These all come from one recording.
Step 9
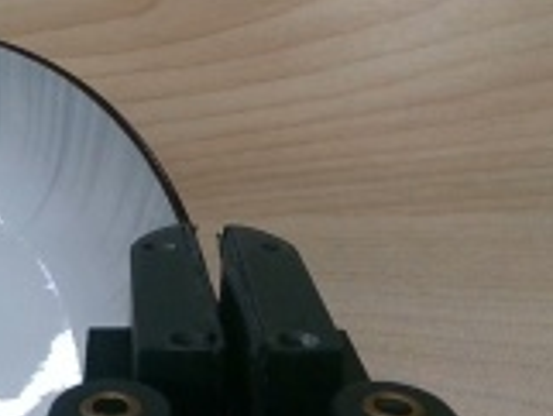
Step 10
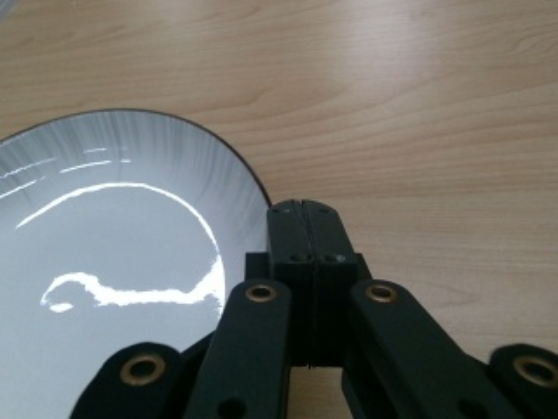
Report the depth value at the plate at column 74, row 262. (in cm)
Approx. 16.7 cm.
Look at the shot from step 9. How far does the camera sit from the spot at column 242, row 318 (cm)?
Approx. 8.4 cm.
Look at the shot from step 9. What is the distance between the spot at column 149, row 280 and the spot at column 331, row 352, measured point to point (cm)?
Approx. 2.4 cm.
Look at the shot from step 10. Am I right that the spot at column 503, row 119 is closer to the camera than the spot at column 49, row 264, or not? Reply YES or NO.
NO.
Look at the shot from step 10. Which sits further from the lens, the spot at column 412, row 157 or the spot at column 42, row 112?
The spot at column 42, row 112.
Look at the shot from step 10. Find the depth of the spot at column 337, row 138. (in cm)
Approx. 20.8 cm.
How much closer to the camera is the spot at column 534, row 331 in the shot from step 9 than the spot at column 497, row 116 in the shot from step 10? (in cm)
4.0 cm.
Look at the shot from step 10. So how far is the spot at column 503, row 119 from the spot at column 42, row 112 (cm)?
Approx. 29.4 cm.
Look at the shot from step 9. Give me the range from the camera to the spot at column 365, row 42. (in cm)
Approx. 20.6 cm.
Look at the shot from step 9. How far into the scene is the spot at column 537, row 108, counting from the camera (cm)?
Approx. 18.9 cm.
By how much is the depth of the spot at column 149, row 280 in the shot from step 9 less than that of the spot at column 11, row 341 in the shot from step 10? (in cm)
6.4 cm.
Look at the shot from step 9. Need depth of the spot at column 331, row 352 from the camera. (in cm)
Approx. 7.7 cm.
